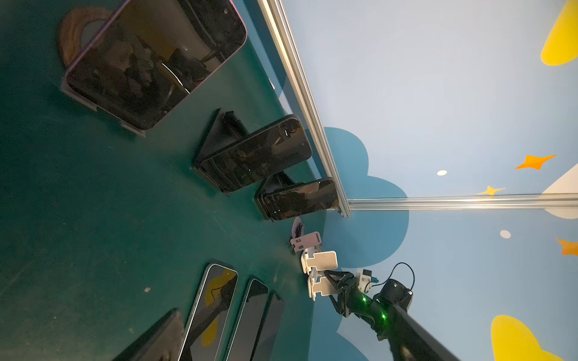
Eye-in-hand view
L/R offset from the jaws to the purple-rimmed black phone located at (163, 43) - Left 9.3 cm
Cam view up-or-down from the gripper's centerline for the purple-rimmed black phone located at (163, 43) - Up
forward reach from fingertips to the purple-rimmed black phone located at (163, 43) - 12.3 cm
